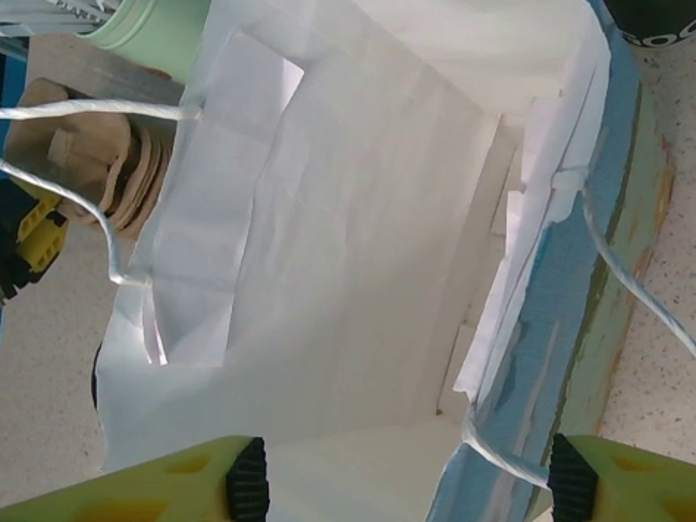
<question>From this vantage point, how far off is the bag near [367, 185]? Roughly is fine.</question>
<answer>Somewhere near 30 centimeters.</answer>
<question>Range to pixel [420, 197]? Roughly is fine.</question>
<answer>Its depth is about 34 centimeters.</answer>
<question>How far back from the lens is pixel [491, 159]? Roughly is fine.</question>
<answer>Pixel [491, 159] sits about 39 centimeters away.</answer>
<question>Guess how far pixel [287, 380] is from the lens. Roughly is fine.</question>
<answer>28 centimeters from the camera.</answer>
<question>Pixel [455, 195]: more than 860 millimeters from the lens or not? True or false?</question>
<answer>false</answer>
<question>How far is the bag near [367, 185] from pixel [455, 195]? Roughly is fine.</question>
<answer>It comes to 9 centimeters.</answer>
